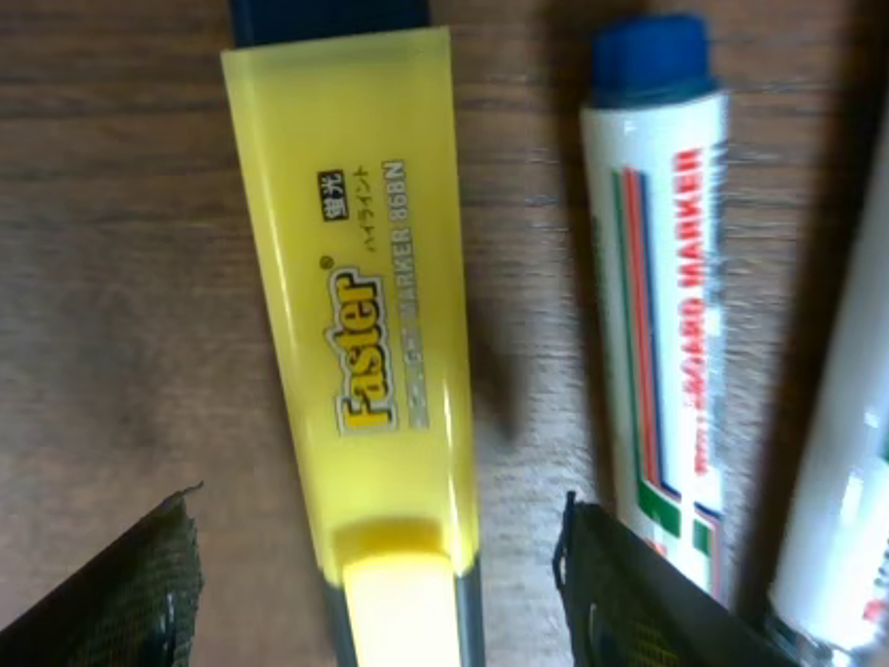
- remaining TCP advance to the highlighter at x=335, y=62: 0.6cm.
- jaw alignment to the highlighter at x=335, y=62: Left: 0.5cm / up: 6.2cm.
